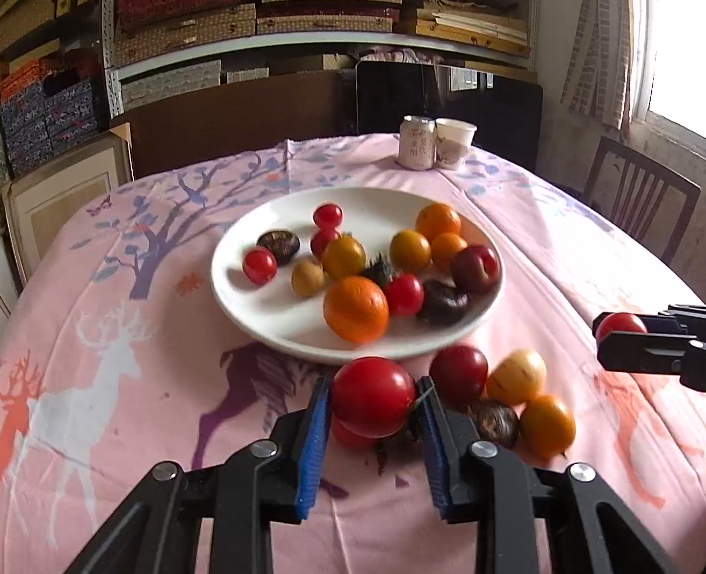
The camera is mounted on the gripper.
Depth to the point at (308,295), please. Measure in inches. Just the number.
10.7
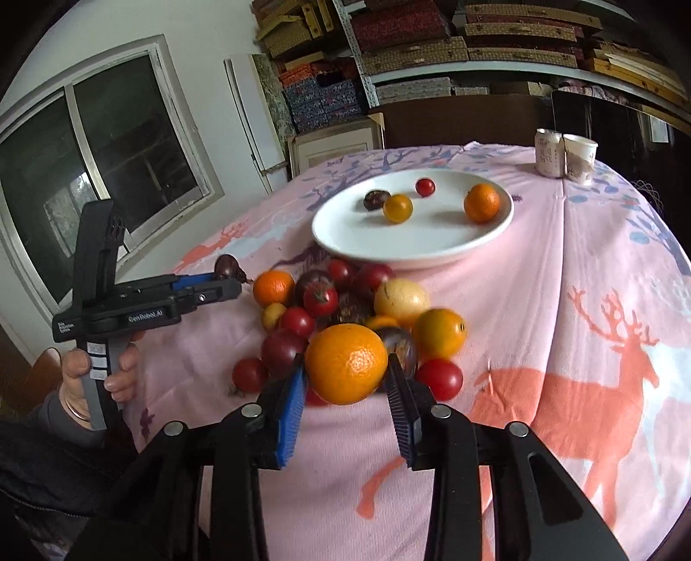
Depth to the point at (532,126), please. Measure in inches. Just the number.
30.7
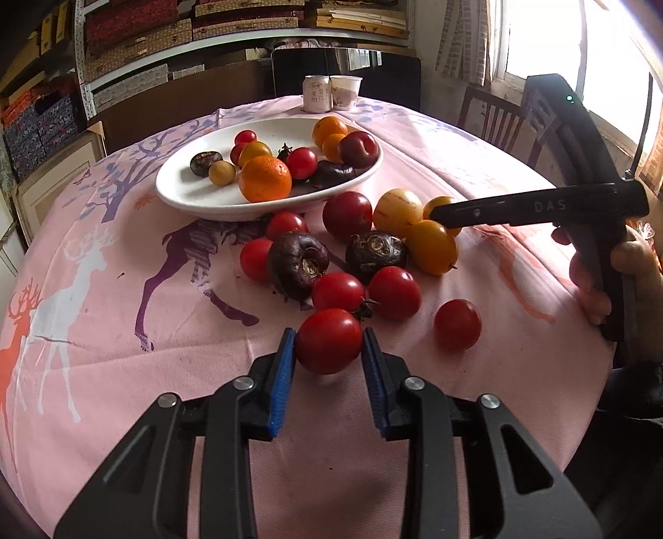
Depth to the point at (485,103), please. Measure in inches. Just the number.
26.2
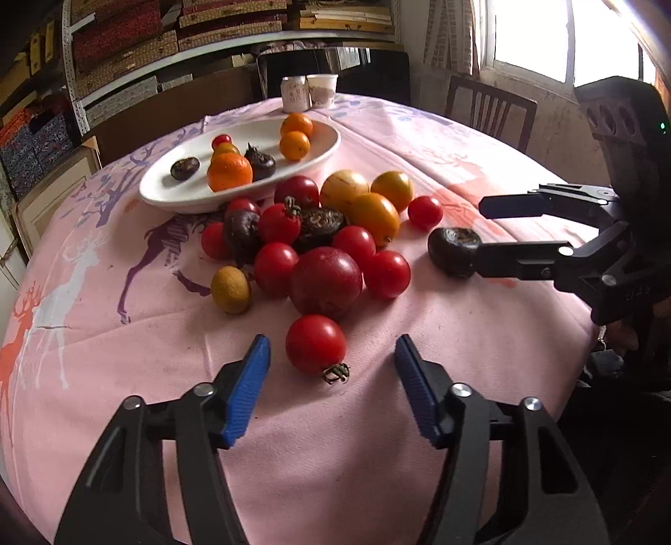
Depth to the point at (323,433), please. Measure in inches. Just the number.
3.9
